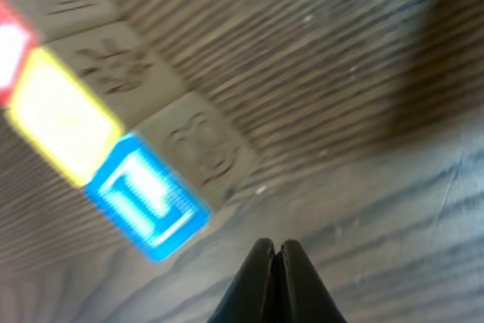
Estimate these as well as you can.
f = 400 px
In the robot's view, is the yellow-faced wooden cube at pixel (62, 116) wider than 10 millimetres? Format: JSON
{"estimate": true}

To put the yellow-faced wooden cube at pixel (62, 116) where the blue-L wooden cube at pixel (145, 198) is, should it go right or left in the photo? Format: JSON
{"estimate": "right"}

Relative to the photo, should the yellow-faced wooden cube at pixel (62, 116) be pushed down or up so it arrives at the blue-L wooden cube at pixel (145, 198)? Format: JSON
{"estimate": "down"}

